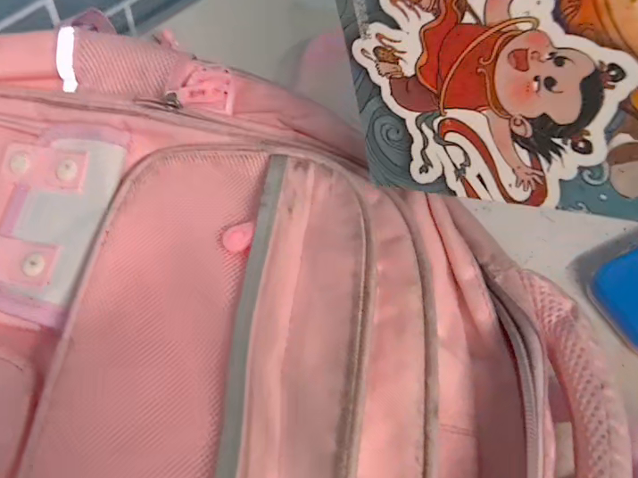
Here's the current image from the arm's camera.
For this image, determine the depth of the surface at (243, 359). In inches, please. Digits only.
12
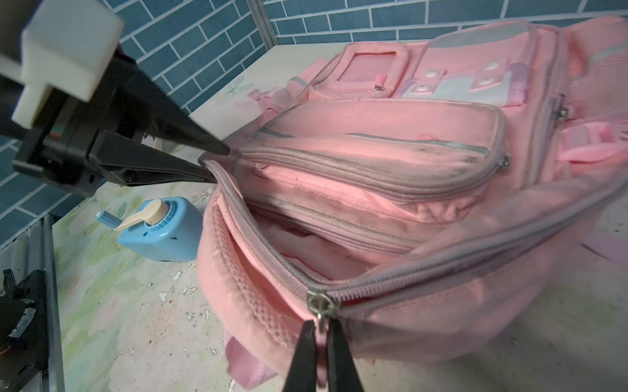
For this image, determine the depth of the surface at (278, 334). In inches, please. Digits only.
4
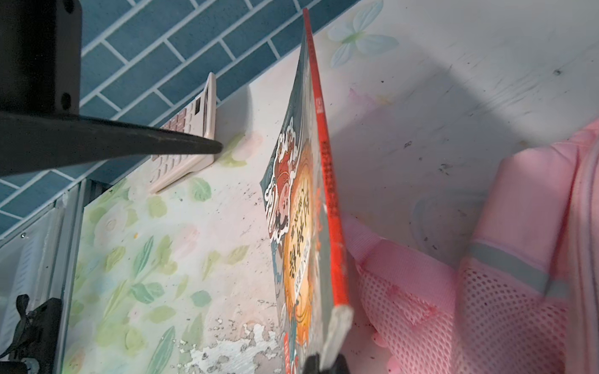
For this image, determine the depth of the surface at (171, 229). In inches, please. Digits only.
15
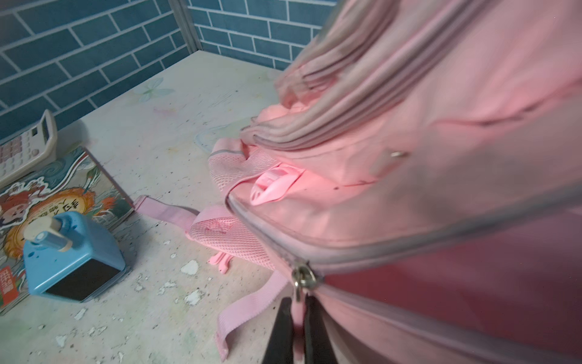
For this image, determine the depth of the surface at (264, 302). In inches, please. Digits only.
9
